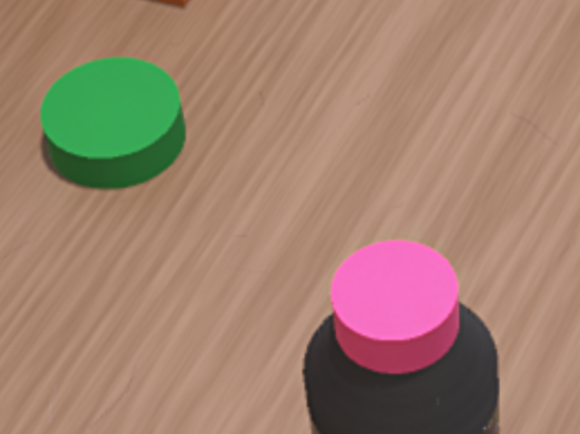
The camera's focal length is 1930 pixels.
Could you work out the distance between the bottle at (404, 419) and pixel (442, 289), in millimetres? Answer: 33 millimetres.
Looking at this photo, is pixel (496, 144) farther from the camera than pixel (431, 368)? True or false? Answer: True.
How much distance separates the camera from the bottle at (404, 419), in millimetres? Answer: 459 millimetres.
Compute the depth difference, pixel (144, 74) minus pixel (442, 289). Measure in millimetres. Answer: 174 millimetres.
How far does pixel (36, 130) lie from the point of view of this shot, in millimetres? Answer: 636 millimetres.
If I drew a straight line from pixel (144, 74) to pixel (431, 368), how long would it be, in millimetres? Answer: 205 millimetres.
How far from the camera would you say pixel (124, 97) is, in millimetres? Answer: 621 millimetres.
